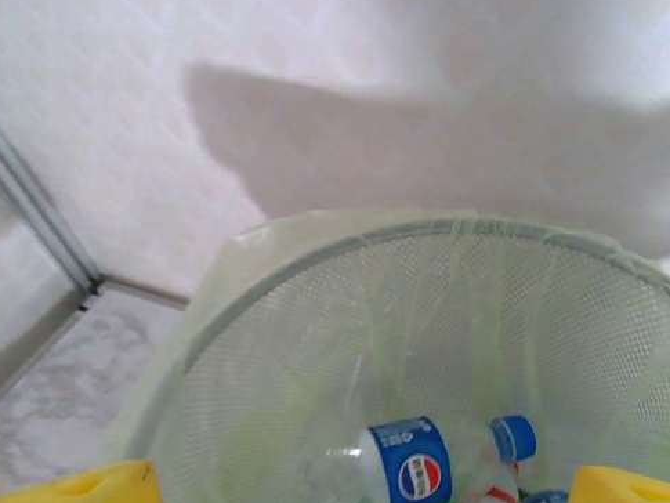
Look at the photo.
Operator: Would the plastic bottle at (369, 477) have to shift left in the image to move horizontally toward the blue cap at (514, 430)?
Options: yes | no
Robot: no
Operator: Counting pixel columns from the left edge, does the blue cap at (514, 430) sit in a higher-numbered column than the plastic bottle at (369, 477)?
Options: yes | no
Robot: yes
